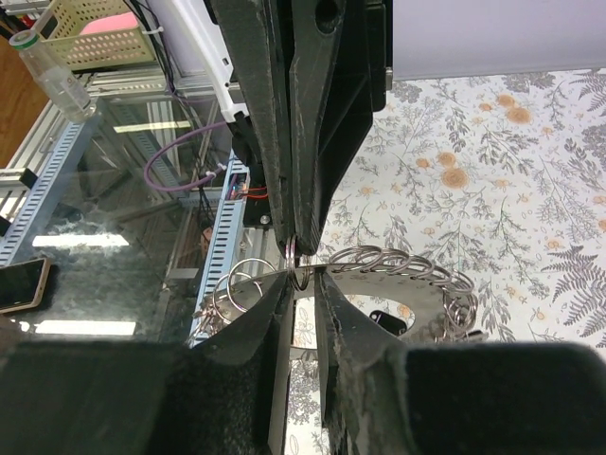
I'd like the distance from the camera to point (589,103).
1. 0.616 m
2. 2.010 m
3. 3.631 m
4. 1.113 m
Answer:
1
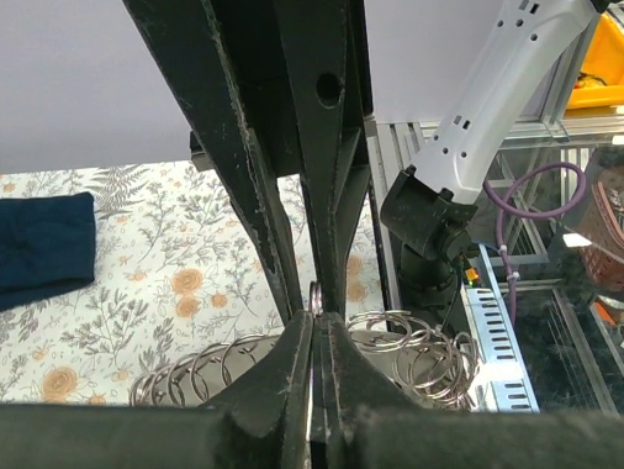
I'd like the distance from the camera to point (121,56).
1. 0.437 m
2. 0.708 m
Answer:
2
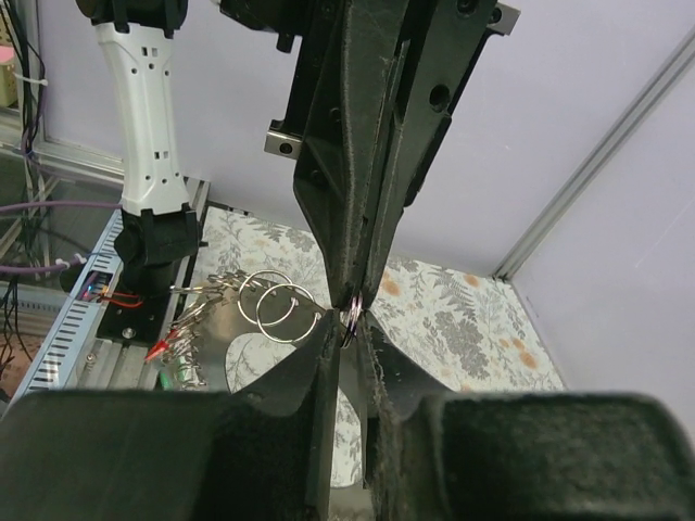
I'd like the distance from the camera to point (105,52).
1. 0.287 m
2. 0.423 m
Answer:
2
